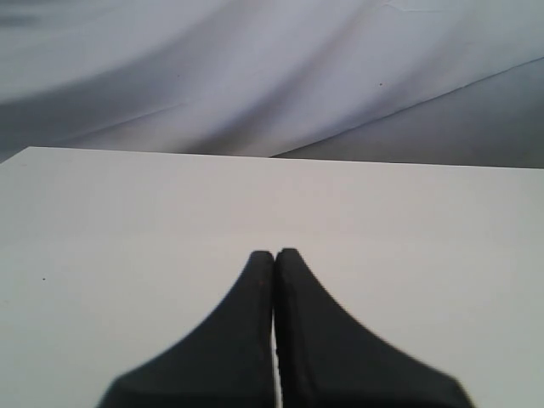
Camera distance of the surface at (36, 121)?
approx. 95.3 cm

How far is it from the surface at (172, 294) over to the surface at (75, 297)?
approx. 9.0 cm

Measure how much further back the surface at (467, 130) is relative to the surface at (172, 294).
approx. 53.0 cm

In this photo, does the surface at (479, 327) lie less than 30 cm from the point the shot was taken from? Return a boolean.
false

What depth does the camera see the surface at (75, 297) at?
approx. 40.1 cm

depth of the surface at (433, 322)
approx. 37.6 cm

